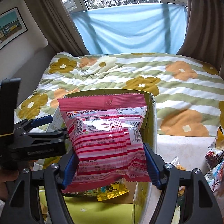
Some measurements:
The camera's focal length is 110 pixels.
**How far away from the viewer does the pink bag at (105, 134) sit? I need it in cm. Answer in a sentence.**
In this image, the depth of the pink bag at (105, 134) is roughly 9.7 cm.

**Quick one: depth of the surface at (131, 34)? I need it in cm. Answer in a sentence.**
The surface at (131, 34) has a depth from the camera of 97.2 cm.

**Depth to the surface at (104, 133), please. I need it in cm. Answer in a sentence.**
From where the picture was taken, the surface at (104, 133) is about 9.8 cm away.

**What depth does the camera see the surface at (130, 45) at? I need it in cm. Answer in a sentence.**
The camera sees the surface at (130, 45) at a depth of 109.1 cm.

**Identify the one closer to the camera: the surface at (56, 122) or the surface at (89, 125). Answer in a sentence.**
In the comparison between the surface at (56, 122) and the surface at (89, 125), the closer to the camera is the surface at (89, 125).

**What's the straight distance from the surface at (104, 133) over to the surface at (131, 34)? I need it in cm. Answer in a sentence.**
The distance of the surface at (104, 133) from the surface at (131, 34) is about 129.8 cm.

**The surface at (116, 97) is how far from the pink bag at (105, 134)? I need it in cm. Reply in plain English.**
Straight-line distance, the pink bag at (105, 134) to the surface at (116, 97): 4.8 cm.

